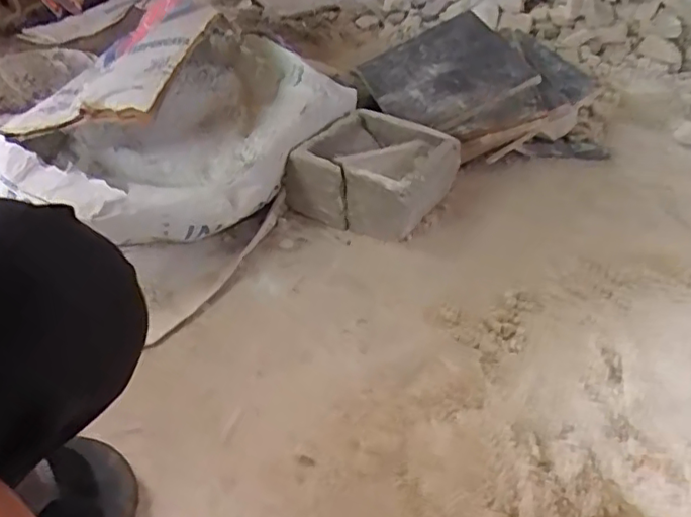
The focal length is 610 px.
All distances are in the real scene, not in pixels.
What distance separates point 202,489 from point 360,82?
0.748m

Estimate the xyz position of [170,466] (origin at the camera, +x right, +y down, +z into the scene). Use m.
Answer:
(-0.179, 0.212, 0.621)

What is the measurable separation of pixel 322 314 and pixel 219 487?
0.245 m

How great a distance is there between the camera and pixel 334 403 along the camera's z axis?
0.673 m

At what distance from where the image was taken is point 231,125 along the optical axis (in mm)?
957

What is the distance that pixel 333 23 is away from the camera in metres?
1.342

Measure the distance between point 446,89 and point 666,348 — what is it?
58.5 centimetres

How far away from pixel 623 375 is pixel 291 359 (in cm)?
36.2

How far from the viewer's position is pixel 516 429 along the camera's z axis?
636 millimetres

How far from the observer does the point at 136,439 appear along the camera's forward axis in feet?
2.088

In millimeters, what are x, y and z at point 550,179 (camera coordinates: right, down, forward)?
(350, -136, 1040)

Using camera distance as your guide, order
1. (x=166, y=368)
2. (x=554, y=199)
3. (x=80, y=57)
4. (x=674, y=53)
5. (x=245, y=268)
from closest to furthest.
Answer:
(x=166, y=368) < (x=245, y=268) < (x=554, y=199) < (x=80, y=57) < (x=674, y=53)

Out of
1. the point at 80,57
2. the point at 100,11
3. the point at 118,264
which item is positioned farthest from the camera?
the point at 100,11

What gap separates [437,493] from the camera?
60.0 centimetres

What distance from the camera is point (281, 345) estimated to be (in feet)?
2.402

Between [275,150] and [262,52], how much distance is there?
0.795 ft

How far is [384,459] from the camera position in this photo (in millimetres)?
629

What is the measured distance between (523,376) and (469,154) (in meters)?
0.460

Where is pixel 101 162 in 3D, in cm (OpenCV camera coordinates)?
(-35.1, -13.9, 87.3)

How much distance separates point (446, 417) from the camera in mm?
663

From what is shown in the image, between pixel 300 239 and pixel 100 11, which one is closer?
pixel 300 239

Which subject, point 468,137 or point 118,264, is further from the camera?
point 468,137

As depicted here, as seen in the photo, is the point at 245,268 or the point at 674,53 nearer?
the point at 245,268
